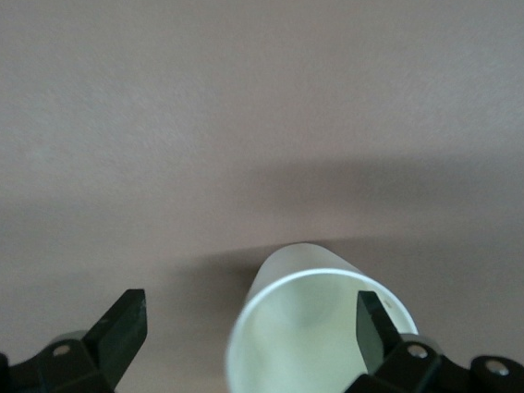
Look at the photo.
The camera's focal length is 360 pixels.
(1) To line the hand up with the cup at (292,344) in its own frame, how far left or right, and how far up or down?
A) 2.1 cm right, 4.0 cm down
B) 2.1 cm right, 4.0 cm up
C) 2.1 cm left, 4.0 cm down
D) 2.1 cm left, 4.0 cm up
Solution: A
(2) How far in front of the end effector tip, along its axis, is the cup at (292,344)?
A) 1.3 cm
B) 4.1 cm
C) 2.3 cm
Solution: B
